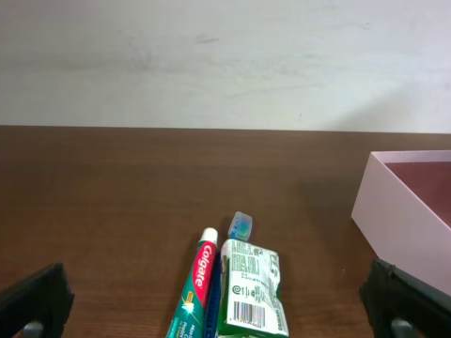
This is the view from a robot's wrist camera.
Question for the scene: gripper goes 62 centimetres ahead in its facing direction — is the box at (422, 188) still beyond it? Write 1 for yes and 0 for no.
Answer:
0
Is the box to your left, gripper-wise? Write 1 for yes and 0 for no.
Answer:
0
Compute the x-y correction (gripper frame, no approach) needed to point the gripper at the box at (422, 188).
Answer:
right by 24.6 centimetres and down by 10.9 centimetres
